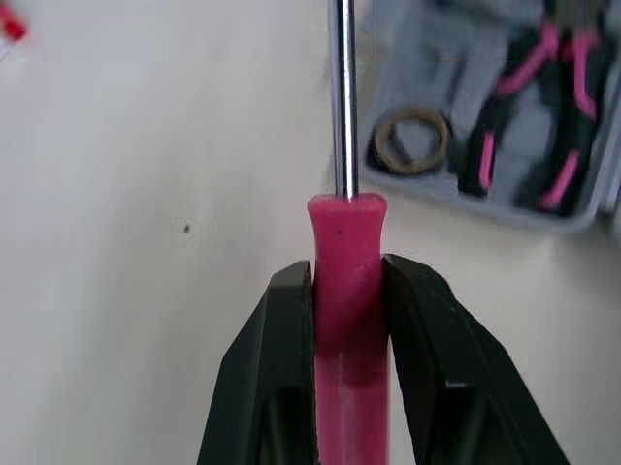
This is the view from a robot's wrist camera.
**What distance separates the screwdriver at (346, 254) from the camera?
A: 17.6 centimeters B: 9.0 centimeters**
B: 9.0 centimeters

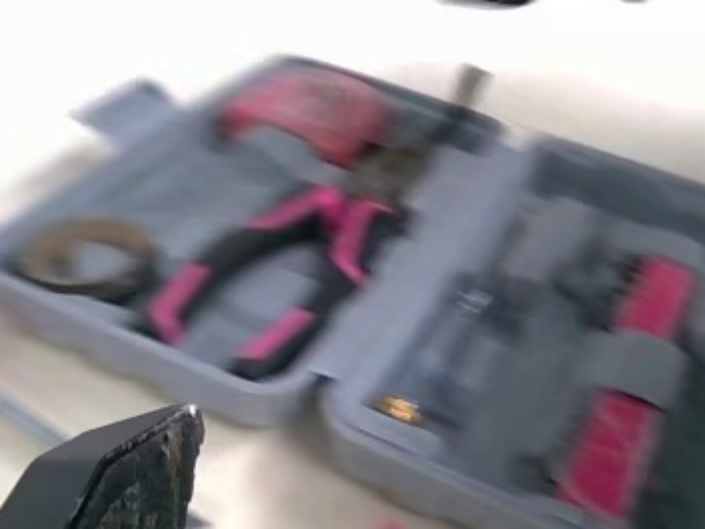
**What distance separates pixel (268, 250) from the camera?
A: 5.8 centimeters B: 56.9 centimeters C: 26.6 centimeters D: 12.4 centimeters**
C: 26.6 centimeters

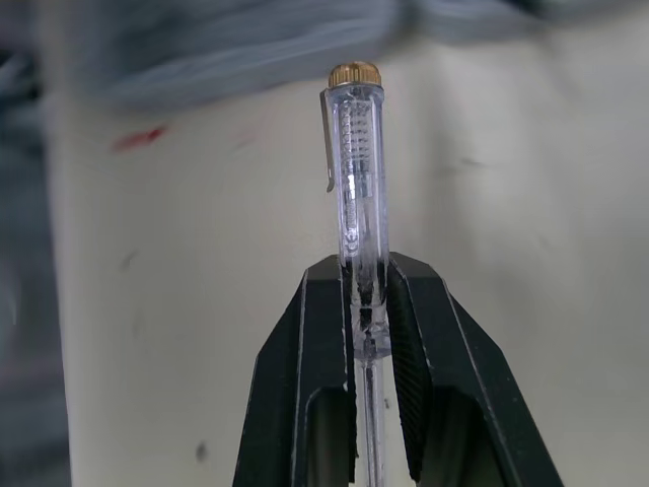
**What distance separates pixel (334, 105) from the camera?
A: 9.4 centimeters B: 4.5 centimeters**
A: 9.4 centimeters

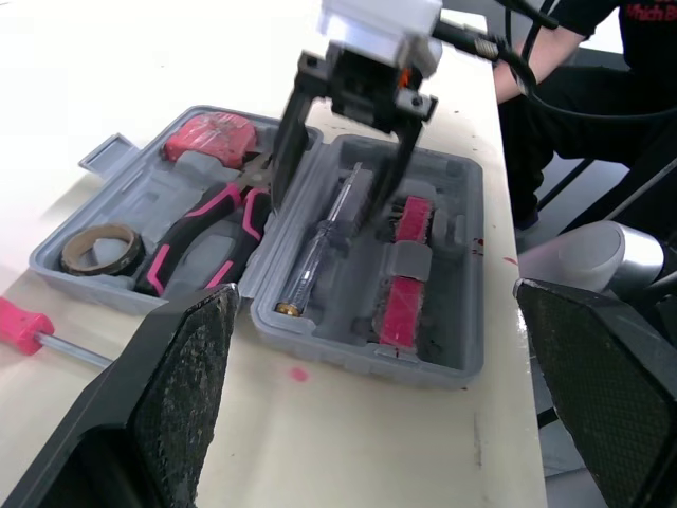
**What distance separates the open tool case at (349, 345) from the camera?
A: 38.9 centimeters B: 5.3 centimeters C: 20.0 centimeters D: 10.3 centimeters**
C: 20.0 centimeters

